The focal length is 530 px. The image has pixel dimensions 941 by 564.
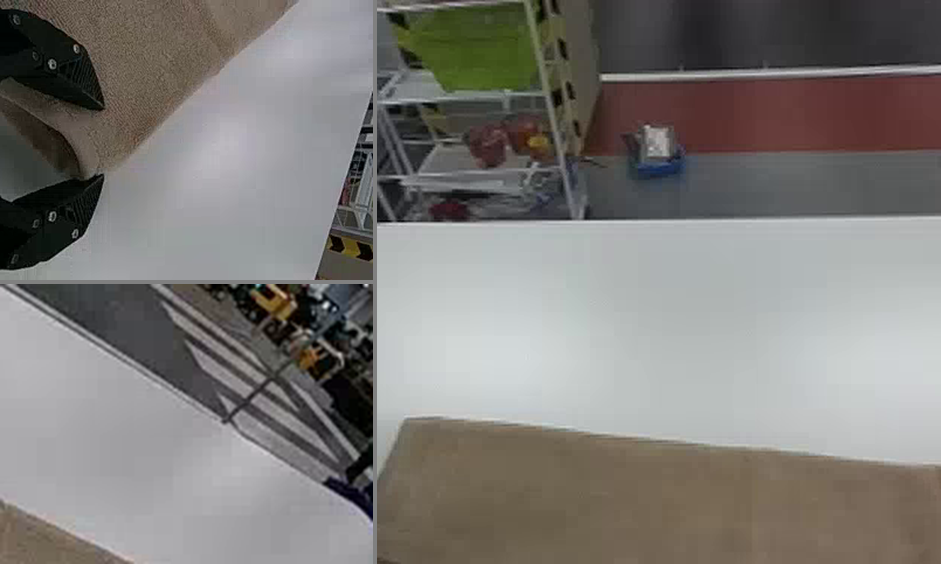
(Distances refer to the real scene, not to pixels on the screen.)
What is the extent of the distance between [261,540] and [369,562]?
0.336 meters

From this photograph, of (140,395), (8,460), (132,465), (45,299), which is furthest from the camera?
(45,299)

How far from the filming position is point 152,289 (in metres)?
6.221

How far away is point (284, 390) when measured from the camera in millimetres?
7236

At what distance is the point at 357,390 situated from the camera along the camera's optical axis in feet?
27.958

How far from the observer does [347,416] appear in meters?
8.623

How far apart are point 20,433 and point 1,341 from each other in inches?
5.83

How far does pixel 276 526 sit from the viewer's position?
28.98 inches

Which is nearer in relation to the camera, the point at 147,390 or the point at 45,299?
the point at 147,390

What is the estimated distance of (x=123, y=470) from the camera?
530mm

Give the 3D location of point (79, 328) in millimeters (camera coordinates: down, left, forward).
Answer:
(-618, 697, 3361)

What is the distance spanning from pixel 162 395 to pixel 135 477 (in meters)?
0.265

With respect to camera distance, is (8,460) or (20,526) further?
(8,460)

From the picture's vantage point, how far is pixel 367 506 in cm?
268.4

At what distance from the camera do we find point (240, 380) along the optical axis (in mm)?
5822

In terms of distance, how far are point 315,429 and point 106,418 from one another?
632.2 centimetres

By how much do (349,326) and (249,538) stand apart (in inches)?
323.05

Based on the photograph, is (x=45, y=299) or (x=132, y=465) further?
(x=45, y=299)

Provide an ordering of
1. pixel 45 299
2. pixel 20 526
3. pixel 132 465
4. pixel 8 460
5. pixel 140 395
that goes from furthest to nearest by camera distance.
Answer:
pixel 45 299 > pixel 140 395 > pixel 132 465 > pixel 8 460 > pixel 20 526

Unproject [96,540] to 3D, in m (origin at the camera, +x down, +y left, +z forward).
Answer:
(0.092, 0.071, 0.412)

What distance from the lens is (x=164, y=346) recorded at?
4.627m

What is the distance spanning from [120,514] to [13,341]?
9.12 inches

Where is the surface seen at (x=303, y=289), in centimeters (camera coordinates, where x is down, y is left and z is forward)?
(-194.9, -162.6, 817.4)
